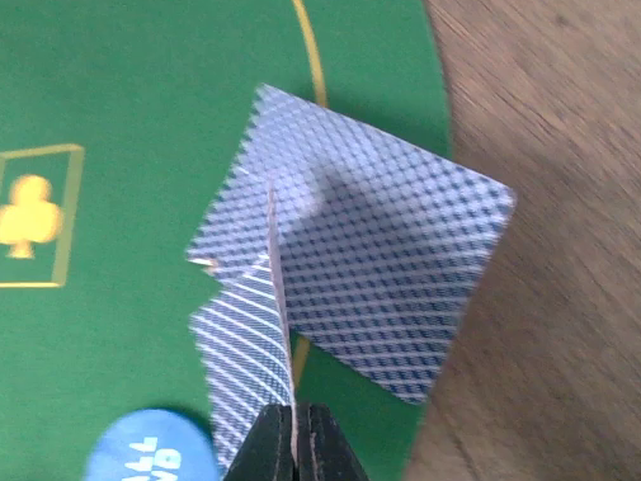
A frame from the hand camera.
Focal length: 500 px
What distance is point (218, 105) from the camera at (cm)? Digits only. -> 17.2
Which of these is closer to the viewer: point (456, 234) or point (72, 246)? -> point (456, 234)
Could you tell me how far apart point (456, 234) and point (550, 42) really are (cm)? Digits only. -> 6.4
